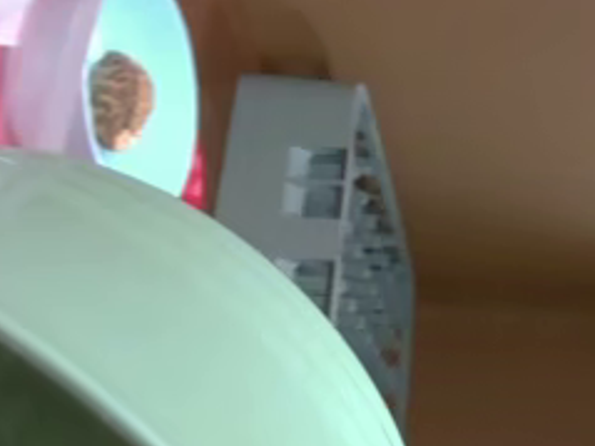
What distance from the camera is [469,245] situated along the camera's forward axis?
3.325 feet

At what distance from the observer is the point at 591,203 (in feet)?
2.860

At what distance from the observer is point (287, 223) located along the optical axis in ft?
2.043

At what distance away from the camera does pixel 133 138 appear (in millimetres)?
439

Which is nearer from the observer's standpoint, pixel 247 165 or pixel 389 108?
pixel 247 165

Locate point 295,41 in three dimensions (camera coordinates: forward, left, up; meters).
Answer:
(0.705, -0.001, 0.151)

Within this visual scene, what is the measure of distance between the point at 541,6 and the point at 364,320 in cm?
37.0

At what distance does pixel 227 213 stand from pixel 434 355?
606mm

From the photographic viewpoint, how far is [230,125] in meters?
0.665

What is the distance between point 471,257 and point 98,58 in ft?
2.341

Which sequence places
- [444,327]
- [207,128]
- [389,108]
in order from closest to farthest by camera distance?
[207,128]
[389,108]
[444,327]

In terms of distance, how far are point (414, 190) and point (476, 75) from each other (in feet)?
0.730

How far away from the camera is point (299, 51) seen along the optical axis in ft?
2.345

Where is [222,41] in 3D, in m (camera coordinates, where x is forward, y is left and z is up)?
(0.648, 0.053, 0.137)

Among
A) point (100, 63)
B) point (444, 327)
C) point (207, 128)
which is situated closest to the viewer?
point (100, 63)

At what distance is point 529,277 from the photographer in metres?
1.078

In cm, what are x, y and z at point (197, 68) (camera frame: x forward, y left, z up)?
(60.5, 6.7, 10.8)

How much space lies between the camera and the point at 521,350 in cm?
113.4

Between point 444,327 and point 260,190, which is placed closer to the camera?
point 260,190

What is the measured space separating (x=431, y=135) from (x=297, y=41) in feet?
0.582

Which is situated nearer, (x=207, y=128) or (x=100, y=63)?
(x=100, y=63)

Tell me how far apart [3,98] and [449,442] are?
97.0 centimetres

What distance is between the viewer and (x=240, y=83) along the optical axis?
679 millimetres
